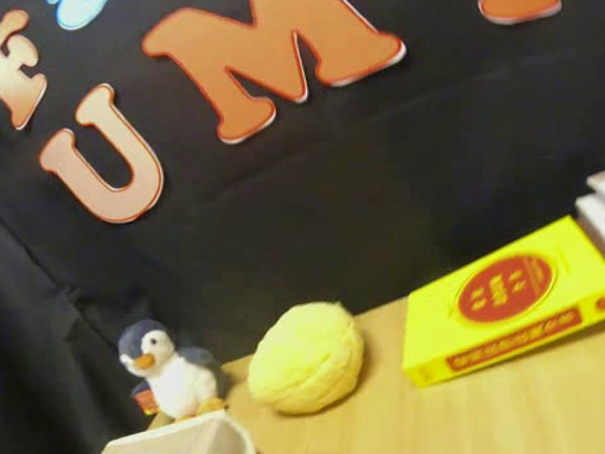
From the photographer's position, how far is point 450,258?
0.710 metres

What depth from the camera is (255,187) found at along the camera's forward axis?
770mm

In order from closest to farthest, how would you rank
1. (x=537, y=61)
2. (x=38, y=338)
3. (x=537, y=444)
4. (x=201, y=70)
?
1. (x=537, y=444)
2. (x=537, y=61)
3. (x=201, y=70)
4. (x=38, y=338)

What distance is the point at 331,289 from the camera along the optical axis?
800 millimetres

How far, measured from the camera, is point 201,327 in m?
0.936

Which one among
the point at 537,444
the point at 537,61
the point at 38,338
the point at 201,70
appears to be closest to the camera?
the point at 537,444

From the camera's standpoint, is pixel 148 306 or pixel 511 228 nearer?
pixel 511 228

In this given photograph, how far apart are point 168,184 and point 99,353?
0.567 meters

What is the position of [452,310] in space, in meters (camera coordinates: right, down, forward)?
(0.192, 0.112, 0.513)

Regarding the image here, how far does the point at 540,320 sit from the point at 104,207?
0.848 meters

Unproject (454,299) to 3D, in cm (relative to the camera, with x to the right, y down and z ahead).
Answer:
(20.1, 9.9, 53.0)

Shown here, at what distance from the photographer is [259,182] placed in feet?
2.504

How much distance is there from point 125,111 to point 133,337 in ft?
1.630

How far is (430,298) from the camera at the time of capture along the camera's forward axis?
22.61 inches

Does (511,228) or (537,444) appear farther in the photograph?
(511,228)

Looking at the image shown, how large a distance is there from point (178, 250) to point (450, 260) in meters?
0.538

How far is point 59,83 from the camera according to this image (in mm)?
775

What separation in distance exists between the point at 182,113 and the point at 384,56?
365 millimetres

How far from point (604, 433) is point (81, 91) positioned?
3.352ft

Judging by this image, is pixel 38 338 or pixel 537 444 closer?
pixel 537 444

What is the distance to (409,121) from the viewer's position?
25.91 inches

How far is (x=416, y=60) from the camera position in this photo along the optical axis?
2.025ft

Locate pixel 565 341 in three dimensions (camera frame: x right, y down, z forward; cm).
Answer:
(30.9, 12.6, 41.3)
